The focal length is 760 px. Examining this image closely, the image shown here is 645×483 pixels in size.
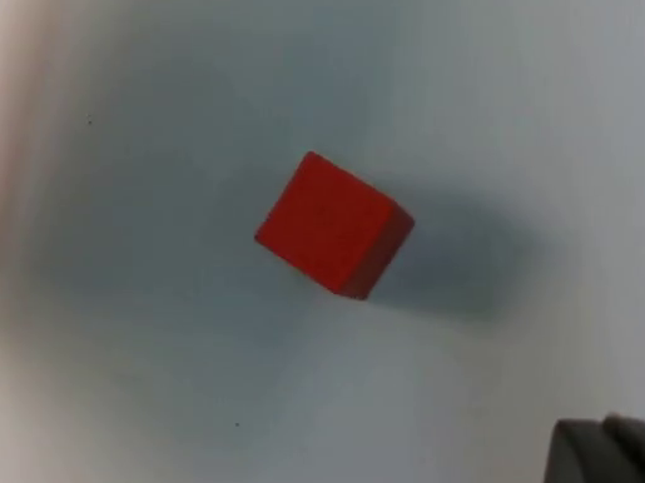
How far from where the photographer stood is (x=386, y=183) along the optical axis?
39.3 centimetres

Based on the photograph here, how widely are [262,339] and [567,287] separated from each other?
0.508 ft

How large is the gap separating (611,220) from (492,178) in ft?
0.190

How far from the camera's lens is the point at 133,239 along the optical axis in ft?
1.418

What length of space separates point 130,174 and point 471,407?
229 mm

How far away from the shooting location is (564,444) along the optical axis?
0.369 feet

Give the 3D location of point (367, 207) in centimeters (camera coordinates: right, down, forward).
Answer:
(2.0, -1.5, 34.2)

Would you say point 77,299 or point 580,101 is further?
point 77,299

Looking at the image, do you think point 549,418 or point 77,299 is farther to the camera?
point 77,299

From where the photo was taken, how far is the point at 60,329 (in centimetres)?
43.8

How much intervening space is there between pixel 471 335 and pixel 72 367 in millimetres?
225

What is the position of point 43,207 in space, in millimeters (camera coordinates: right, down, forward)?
(-165, -20, 454)

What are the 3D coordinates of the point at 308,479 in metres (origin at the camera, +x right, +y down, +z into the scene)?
(-0.007, 0.121, 0.382)

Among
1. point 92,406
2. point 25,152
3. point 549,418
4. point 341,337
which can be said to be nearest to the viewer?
point 549,418

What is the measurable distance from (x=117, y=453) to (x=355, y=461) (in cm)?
13.5

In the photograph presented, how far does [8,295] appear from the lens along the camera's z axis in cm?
45.2

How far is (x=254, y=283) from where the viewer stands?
1.333ft

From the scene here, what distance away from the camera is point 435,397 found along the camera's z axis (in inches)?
14.52

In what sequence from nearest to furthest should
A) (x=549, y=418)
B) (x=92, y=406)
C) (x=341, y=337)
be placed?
(x=549, y=418), (x=341, y=337), (x=92, y=406)

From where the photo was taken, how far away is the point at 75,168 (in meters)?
0.451

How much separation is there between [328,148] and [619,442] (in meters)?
0.308

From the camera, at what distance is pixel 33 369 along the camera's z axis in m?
0.440

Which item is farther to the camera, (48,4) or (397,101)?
(48,4)
